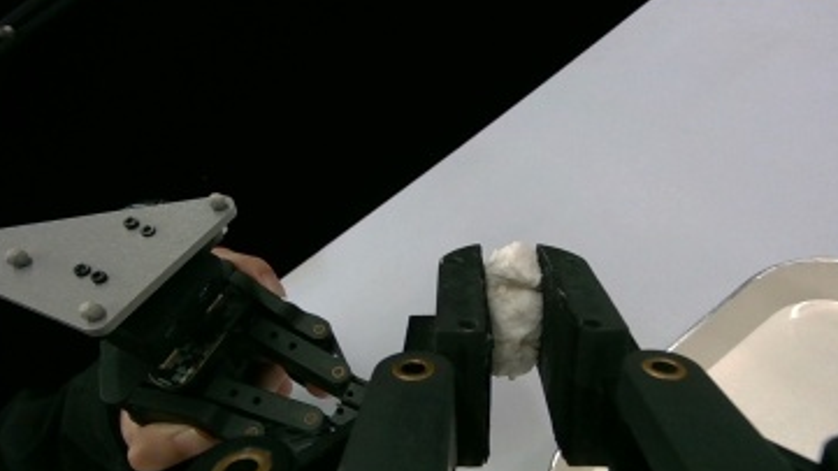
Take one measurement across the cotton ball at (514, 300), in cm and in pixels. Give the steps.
Real span ≈ 2.6 cm
Opposite edges: (510, 245), (520, 374)
Span in pixels = √((520 − 510)² + (374 − 245)²) = 129 px
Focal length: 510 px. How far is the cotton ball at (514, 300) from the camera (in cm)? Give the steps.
Depth = focal length × real span / span in pixels = 510 × 2.6 / 129 = 10.3 cm
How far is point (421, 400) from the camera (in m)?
0.064
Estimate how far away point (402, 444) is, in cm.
5.6
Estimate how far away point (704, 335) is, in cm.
20.4
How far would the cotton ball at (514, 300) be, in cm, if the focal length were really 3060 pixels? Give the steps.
Depth = focal length × real span / span in pixels = 3060 × 2.6 / 129 = 61.7 cm
